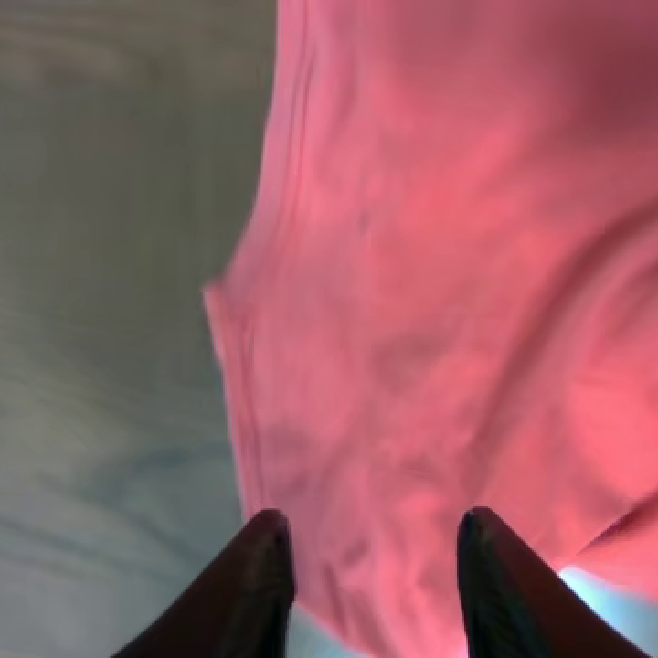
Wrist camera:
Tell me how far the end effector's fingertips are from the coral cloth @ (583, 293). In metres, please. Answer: Roughly 0.183 m
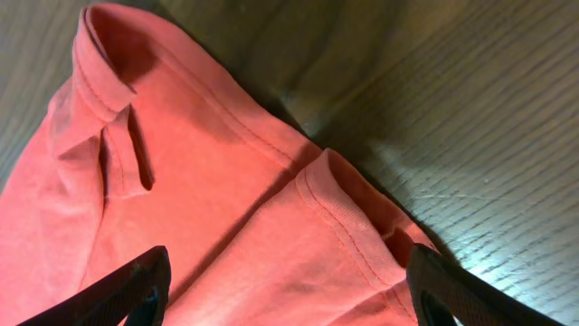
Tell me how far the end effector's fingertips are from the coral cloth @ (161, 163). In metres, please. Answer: Roughly 0.099 m
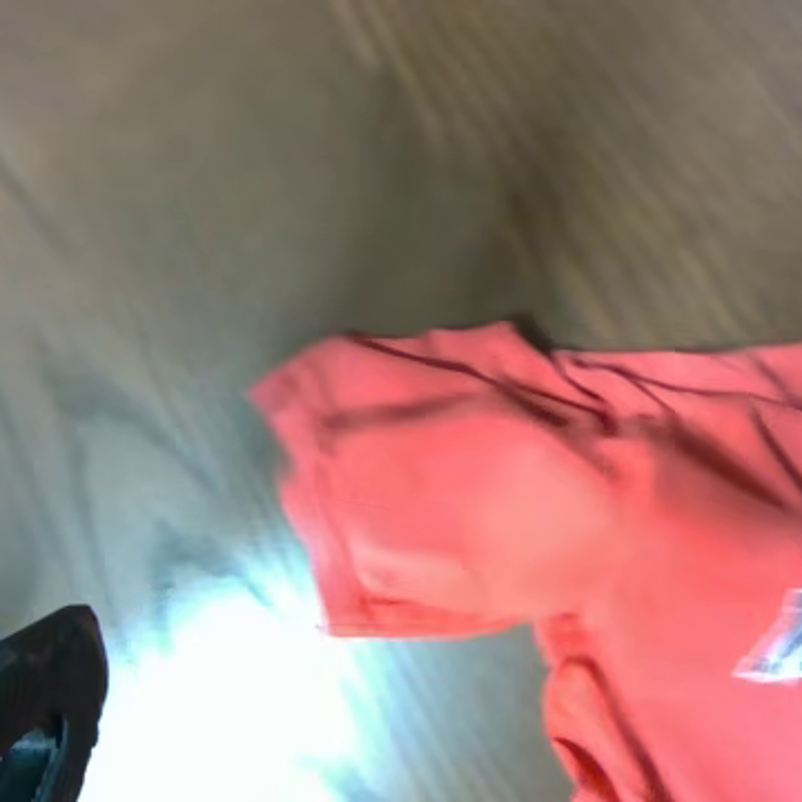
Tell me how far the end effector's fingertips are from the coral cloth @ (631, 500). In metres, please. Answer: Roughly 0.218 m
